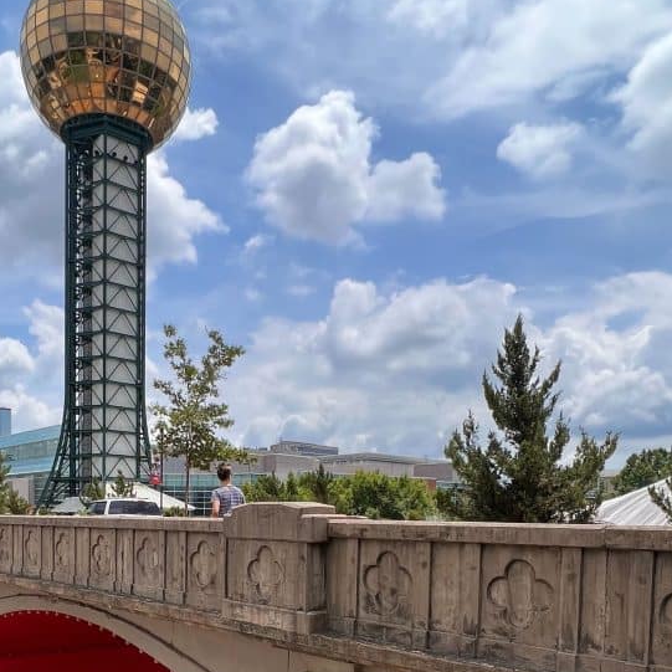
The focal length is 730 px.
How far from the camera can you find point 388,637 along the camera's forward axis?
6274 mm

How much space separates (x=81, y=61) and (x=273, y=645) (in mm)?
56974

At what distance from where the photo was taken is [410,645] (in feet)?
19.9

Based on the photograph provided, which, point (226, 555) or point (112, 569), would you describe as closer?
point (226, 555)

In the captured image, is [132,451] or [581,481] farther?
[132,451]

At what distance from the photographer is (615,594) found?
191 inches

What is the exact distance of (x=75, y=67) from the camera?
5613 cm

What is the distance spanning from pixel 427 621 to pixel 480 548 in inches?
33.3

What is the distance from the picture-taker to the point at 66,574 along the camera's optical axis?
1168cm

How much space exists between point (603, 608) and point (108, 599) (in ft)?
24.4

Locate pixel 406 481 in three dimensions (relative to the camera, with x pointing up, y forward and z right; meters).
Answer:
(-10.84, 54.25, 5.13)

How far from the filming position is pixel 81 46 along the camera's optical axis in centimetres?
5559

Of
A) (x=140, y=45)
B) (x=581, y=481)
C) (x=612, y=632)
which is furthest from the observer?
(x=140, y=45)

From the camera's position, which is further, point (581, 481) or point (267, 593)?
point (581, 481)

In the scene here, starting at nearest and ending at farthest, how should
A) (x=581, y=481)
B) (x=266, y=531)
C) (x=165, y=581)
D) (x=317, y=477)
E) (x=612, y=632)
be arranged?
(x=612, y=632)
(x=266, y=531)
(x=165, y=581)
(x=581, y=481)
(x=317, y=477)

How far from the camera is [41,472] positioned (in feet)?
253

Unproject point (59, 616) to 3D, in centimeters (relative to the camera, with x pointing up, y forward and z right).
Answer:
(-692, 1728, -684)

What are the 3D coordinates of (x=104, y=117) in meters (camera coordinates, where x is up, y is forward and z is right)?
(17.75, 58.31, -18.89)

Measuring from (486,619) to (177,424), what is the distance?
21.1m

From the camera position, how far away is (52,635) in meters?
18.3

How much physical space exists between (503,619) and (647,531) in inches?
53.4

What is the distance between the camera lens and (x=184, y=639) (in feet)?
32.8

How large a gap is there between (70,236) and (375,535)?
190 ft
